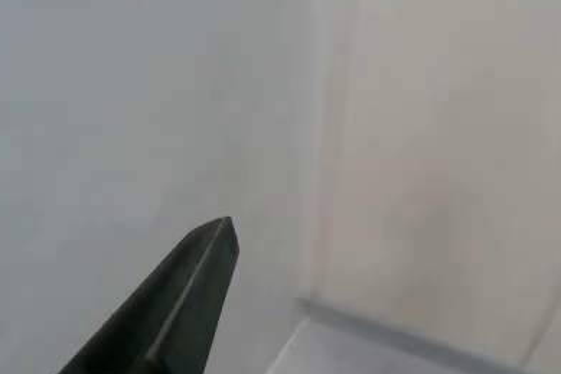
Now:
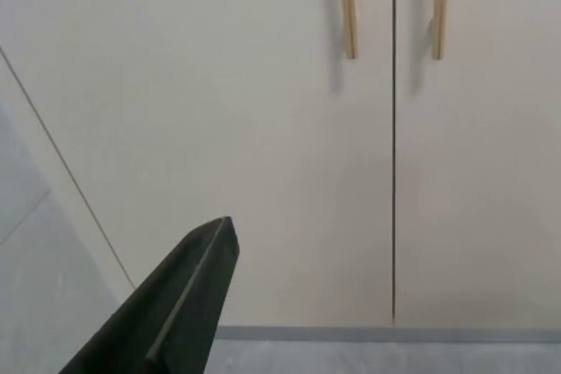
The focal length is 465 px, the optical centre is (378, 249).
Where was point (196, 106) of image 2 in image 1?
[455, 141]
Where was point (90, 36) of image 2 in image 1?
[406, 71]
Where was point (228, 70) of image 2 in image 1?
[495, 123]
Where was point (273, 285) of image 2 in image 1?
[432, 297]
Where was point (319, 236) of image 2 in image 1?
[494, 269]
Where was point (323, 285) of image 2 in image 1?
[475, 311]
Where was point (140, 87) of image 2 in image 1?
[421, 116]
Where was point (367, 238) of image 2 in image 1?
[533, 284]
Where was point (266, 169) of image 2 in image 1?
[481, 204]
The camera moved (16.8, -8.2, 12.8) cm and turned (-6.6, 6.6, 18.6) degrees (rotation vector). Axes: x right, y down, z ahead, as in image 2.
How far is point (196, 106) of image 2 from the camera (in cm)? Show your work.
Same point in image 1: (455, 141)
Lens distortion: small
Without the rotation = (455, 141) rotated by (6.6, -6.6, -18.6) degrees = (355, 74)
Disparity in x = 355 - 196 = 159 px
Pixels from centre = 355 - 378 = -23 px
Depth = (focal length · move right - pixels from centre · move ahead) / disparity = (465 · 16.8 - (-23) · 12.8) / 159 = (7812 - (-294.4)) / 159 = 8106.4 / 159 = 51.0 cm
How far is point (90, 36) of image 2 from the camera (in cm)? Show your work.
Same point in image 1: (406, 71)
Lens distortion: too large to triangulate
Estimated depth ≈ 45.4 cm
